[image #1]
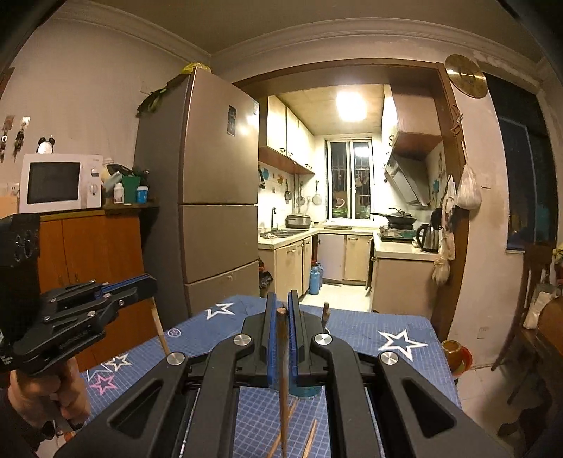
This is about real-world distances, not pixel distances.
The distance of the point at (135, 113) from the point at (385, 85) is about 1.98 meters.
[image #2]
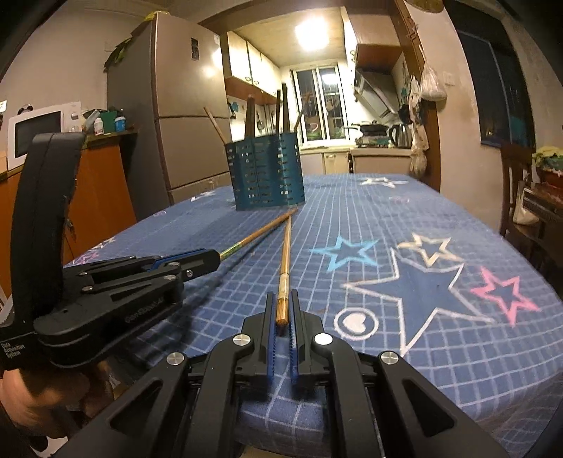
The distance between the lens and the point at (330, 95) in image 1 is 1.92 meters.
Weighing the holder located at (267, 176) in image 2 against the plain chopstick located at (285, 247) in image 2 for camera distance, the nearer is the plain chopstick.
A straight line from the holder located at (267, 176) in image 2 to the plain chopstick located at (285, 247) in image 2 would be 0.21 meters long.
